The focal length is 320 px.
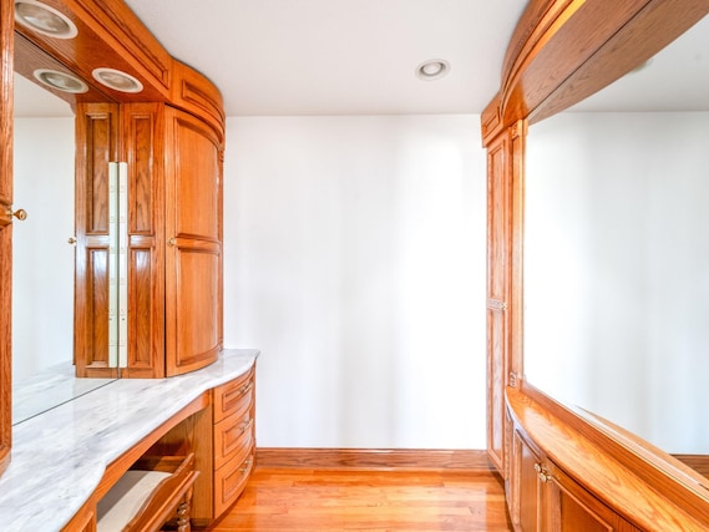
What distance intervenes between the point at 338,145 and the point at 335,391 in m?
1.71

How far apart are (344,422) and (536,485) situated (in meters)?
1.26

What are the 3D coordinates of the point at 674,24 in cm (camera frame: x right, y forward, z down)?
(91, 91, -69)

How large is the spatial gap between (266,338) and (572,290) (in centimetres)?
186

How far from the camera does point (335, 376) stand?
2234 millimetres

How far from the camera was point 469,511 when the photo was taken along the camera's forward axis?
1.83 m

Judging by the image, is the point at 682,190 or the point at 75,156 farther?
the point at 75,156

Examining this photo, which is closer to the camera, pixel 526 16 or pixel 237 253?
pixel 526 16

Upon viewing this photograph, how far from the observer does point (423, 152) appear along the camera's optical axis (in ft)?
7.31

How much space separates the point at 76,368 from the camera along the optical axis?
1578 mm

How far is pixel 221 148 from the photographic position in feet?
6.98

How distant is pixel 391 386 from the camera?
221 centimetres

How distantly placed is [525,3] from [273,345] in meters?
2.24

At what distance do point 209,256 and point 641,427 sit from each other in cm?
211

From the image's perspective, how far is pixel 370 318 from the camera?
2.23 meters

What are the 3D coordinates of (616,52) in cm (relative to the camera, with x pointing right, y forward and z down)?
(89, 109, -72)

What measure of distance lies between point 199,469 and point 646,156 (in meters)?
2.37

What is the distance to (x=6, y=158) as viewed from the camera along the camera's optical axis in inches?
33.9

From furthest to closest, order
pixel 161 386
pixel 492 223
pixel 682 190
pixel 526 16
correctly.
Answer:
1. pixel 492 223
2. pixel 161 386
3. pixel 526 16
4. pixel 682 190

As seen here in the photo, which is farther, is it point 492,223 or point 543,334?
point 492,223

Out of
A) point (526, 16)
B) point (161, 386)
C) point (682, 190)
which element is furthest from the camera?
point (161, 386)

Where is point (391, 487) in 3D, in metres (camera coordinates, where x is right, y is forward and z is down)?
(0.23, 2.01, 1.38)

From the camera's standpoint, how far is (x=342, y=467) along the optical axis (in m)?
2.19
